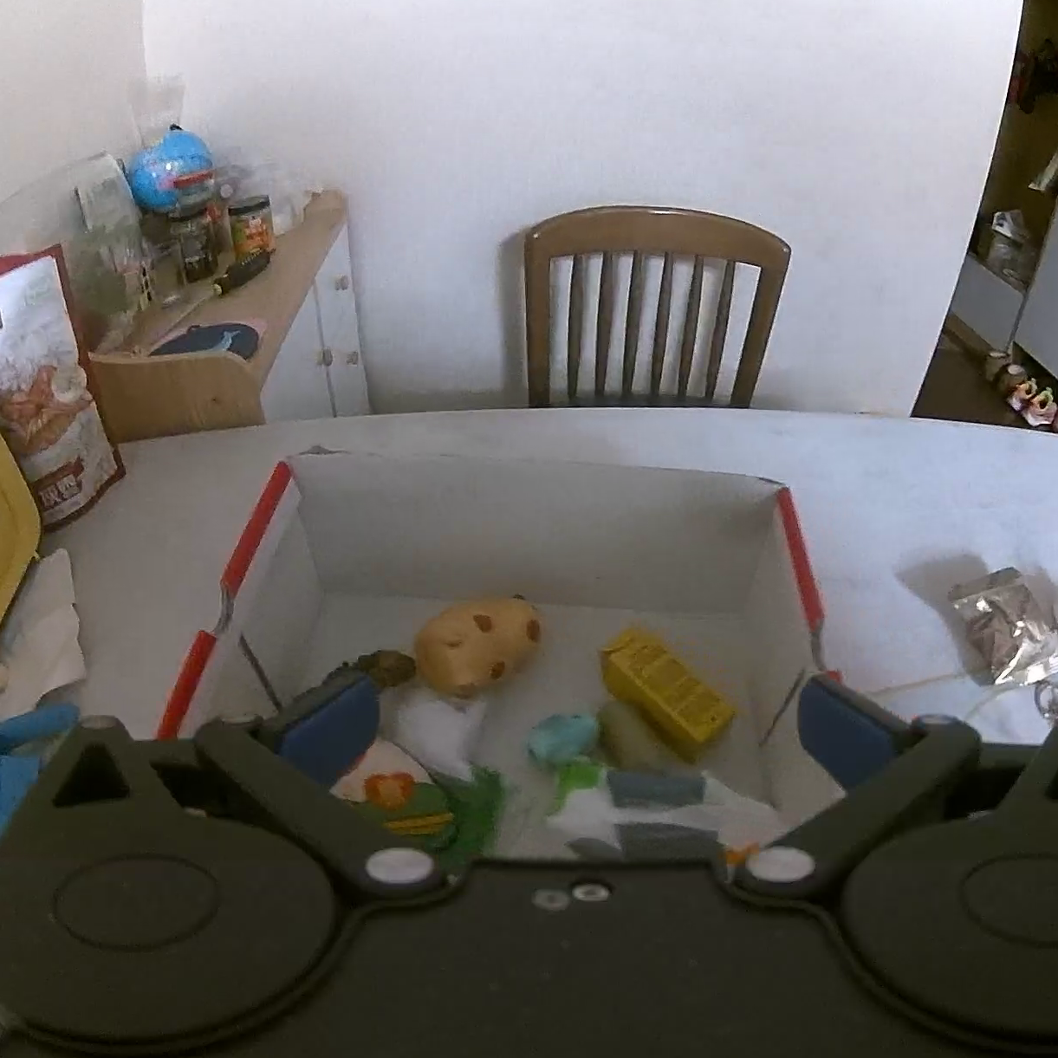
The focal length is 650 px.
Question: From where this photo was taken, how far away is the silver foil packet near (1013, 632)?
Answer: Roughly 0.369m.

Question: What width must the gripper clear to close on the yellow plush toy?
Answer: Roughly 0.046m.

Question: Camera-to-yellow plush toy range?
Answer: Roughly 0.318m.

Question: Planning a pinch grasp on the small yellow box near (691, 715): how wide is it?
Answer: Roughly 0.033m.

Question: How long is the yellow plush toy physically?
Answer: Roughly 0.072m.

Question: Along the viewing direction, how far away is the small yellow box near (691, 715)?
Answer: Roughly 0.318m.

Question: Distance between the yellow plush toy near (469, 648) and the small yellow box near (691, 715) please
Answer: Roughly 0.117m.

